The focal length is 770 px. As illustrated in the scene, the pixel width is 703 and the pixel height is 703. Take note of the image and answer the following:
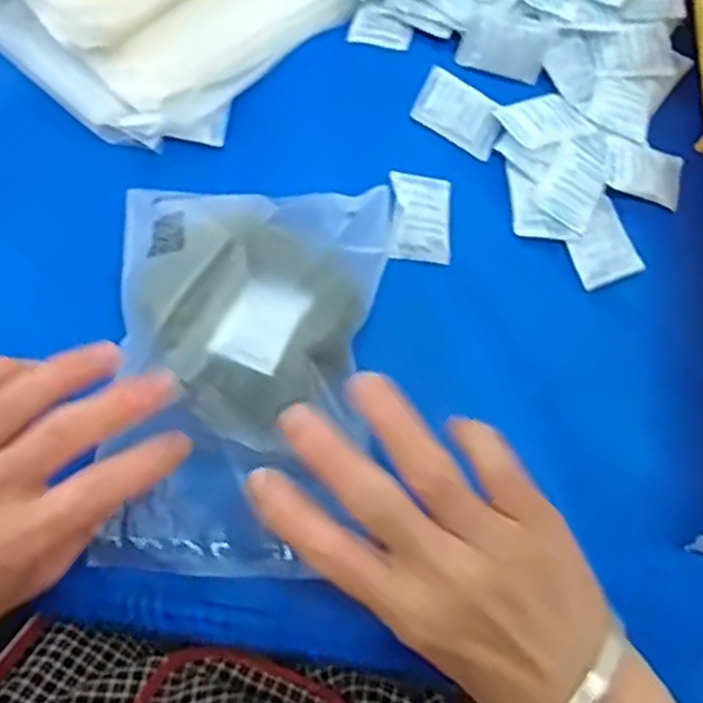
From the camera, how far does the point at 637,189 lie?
40.0 cm

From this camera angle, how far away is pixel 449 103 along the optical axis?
40.1 centimetres

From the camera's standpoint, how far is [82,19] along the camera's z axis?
37.8 cm

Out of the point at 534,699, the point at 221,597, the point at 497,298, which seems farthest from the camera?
the point at 497,298

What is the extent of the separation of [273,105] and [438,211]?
107mm

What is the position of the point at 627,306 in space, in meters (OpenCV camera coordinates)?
(0.140, -0.024, 0.390)

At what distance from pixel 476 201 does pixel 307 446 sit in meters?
0.179

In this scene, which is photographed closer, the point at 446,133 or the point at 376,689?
the point at 446,133

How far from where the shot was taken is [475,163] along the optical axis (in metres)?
0.406

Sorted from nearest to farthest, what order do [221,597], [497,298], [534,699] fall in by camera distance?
[534,699]
[221,597]
[497,298]

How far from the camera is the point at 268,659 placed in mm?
523

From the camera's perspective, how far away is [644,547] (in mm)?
370

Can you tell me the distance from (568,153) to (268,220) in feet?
0.537

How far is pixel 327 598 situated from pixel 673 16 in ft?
1.206

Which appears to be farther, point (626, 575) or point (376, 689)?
point (376, 689)

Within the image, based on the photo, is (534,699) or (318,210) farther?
(318,210)

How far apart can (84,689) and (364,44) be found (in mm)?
417

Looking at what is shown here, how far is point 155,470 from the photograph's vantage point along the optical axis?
30.2cm

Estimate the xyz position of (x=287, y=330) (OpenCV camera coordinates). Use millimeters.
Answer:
(-28, -10, 335)

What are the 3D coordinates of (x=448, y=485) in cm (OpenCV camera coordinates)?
(3.5, 4.8, 28.2)

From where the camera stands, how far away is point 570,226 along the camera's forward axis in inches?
15.61

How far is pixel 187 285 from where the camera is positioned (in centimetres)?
34.0

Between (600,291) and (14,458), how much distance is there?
281 mm
